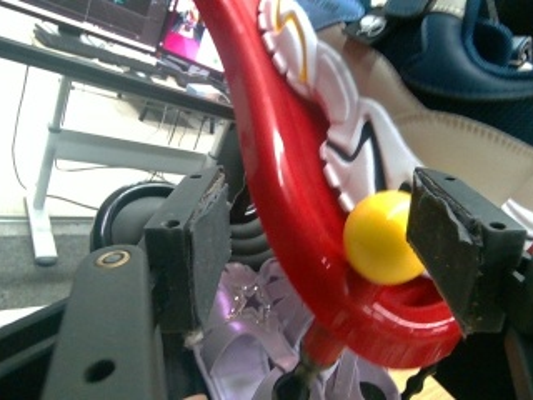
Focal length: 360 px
| the yellow ball seen at (x=380, y=239) overall length (cm) | 3.0 |
| the yellow ball seen at (x=380, y=239) depth (cm) | 11.7 |
| the yellow ball seen at (x=380, y=239) width estimate (cm) | 2.1 |
